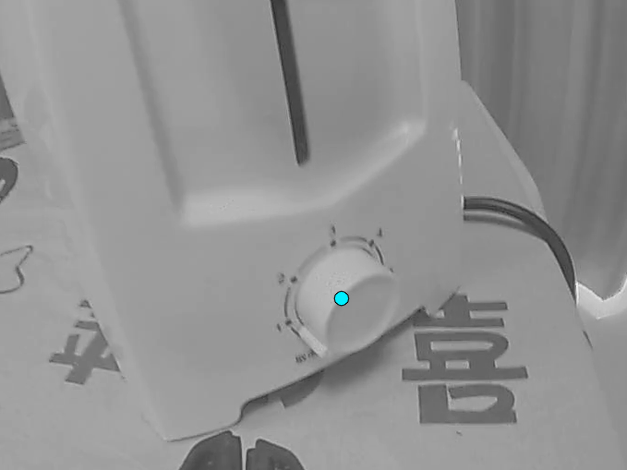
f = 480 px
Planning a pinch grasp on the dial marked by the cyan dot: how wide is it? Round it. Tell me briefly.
About 3 cm across.

